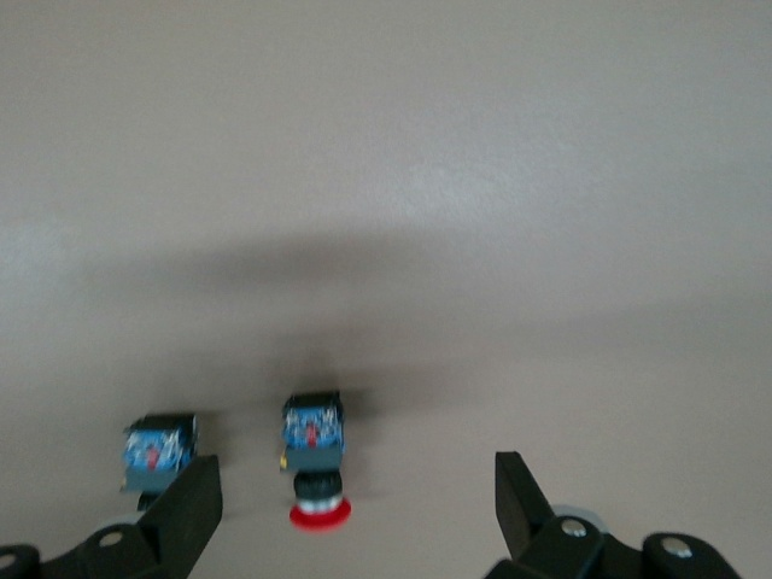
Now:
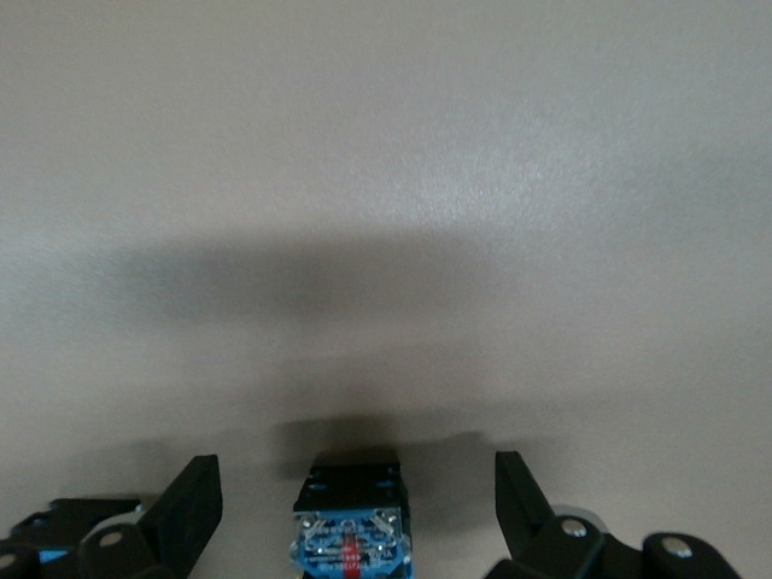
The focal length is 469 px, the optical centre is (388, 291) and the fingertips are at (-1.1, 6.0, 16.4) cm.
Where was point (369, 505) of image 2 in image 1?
[320, 406]
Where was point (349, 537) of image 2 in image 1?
[310, 424]
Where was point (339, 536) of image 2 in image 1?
[308, 424]
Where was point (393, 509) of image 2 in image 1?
[332, 408]
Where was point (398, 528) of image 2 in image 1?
[339, 420]
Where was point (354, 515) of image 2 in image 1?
[312, 412]
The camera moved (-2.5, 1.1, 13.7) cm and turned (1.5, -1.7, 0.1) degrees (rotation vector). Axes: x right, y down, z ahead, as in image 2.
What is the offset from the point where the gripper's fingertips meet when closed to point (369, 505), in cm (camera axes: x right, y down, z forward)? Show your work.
Same point in image 1: (320, 406)
Lens distortion: small
Without the rotation = (320, 406) rotated by (-1.5, 1.7, -0.1) degrees = (334, 419)
Disparity in y = 419 - 505 = -86 px
Pixels from centre = 419 - 291 = 128 px
Depth = (focal length × move down - pixels from centre × move ahead) / disparity = (469 × 1.1 - 128 × 13.7) / (-86) = (515.9 - 1753.6) / (-86) = -1237.7 / (-86) = 14.4 cm
Right of the camera = (x - centre x) × depth / focal length = (369 - 388) × 14.4 / 469 = -0.6 cm
Down from the camera = (y - centre y) × depth / focal length = (505 - 291) × 14.4 / 469 = 6.6 cm
Offset = (right, down, depth) - fingertips = (-0.6, 6.6, 14.4) - (-1.1, 6.0, 16.4) = (0.5, 0.6, -2.0) cm
Between the fingers? yes
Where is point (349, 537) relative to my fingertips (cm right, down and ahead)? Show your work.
Same point in image 1: (310, 424)
Lens distortion: small
Without the rotation = (310, 424) rotated by (-1.5, 1.7, -0.1) degrees = (324, 437)
Disparity in y = 437 - 537 = -100 px
Pixels from centre = 437 - 291 = 146 px
Depth = (focal length × move down - pixels from centre × move ahead) / disparity = (469 × 1.1 - 146 × 13.7) / (-100) = (515.9 - 2000.2) / (-100) = -1484.3 / (-100) = 14.8 cm
Right of the camera = (x - centre x) × depth / focal length = (349 - 388) × 14.8 / 469 = -1.2 cm
Down from the camera = (y - centre y) × depth / focal length = (537 - 291) × 14.8 / 469 = 7.8 cm
Offset = (right, down, depth) - fingertips = (-1.2, 7.8, 14.8) - (-1.1, 6.0, 16.4) = (-0.1, 1.8, -1.6) cm
Between the fingers? maybe
